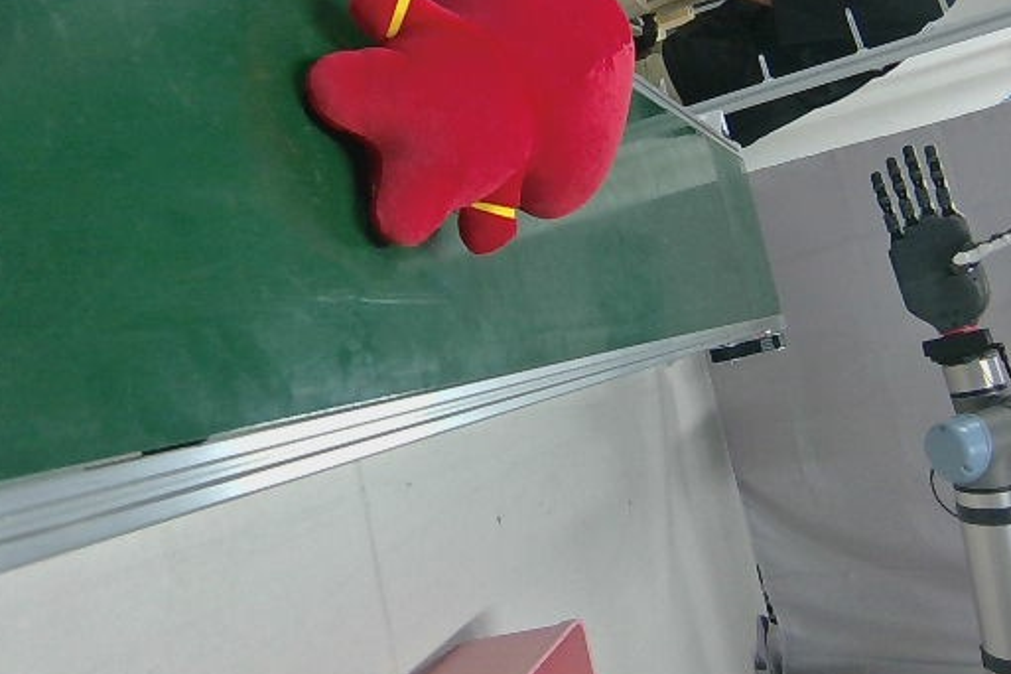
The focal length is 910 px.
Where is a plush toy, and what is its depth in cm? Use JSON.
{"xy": [448, 131], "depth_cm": 39.1}
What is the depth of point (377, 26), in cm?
39.4
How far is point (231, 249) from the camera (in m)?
0.31
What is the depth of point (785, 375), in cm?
171.5
